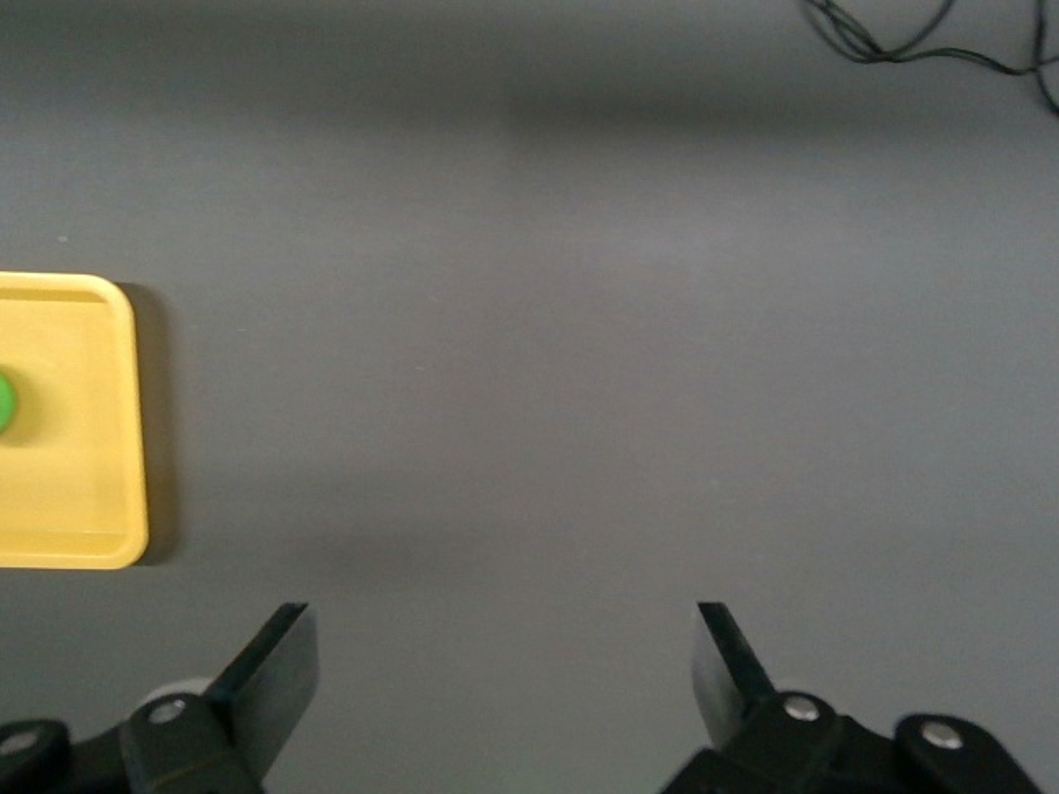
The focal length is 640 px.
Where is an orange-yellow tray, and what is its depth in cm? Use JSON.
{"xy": [71, 445], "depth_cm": 58.3}
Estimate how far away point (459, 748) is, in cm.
63.6
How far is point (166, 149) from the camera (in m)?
0.543
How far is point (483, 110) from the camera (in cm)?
54.0
